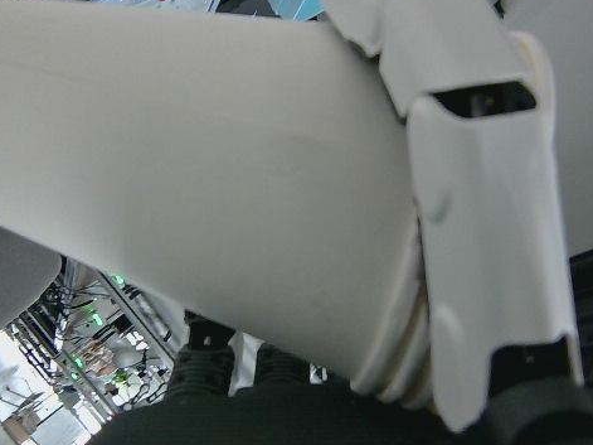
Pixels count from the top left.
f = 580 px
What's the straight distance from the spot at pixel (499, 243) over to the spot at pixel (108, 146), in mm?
~90 millimetres
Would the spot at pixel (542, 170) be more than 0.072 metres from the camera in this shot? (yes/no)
yes
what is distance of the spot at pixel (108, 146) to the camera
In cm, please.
~14 centimetres
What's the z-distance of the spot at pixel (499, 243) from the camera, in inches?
~4 inches
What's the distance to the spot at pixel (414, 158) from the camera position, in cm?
~10 centimetres
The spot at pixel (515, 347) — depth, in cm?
~9 centimetres
